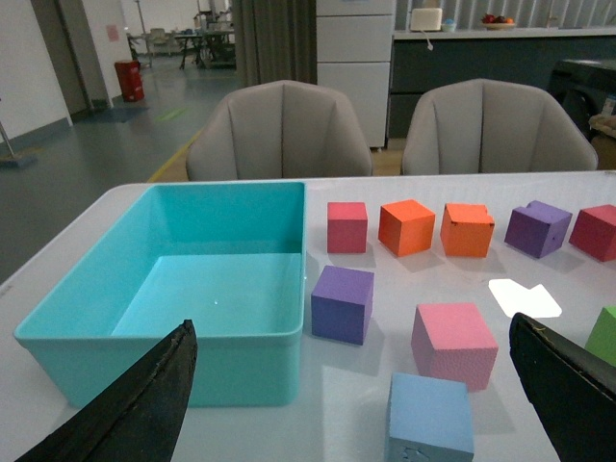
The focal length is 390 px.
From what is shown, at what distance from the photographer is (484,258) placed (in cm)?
57.4

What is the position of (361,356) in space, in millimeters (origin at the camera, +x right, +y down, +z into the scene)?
(58, 129, 414)

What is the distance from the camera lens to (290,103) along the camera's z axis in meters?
1.05

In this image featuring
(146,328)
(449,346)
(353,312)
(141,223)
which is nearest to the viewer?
(449,346)

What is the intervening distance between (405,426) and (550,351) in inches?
8.79

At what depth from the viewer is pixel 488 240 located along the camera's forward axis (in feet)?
1.81

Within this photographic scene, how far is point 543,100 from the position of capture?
99.6 cm

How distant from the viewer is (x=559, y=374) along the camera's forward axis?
0.268 feet

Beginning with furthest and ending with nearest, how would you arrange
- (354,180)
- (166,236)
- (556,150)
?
(556,150), (354,180), (166,236)

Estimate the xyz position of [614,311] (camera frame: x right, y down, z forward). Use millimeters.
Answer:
(298, 73, 370)

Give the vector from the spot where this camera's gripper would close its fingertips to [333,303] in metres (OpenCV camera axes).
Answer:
(0.018, 0.048, 0.299)

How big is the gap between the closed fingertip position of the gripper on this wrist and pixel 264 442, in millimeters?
283

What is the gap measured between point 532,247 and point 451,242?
0.12 metres

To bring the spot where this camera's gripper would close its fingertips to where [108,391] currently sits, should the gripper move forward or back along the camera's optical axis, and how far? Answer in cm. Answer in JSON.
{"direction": "back", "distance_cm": 2.8}

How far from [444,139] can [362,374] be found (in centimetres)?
80.9

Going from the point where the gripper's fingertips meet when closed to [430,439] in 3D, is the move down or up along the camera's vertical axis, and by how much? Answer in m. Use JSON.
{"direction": "down", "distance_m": 0.121}

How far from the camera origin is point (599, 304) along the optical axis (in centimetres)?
47.8

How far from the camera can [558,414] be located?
0.08m

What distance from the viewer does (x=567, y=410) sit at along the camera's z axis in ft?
0.26

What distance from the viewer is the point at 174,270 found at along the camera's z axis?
0.56 m

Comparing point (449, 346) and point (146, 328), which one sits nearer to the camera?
point (449, 346)

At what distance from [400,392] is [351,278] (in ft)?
0.49

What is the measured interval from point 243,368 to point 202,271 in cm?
26.3

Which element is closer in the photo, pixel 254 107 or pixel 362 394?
pixel 362 394

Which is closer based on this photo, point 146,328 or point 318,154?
point 146,328

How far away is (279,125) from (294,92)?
0.313 feet

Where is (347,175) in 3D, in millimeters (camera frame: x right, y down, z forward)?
(102, -155, 979)
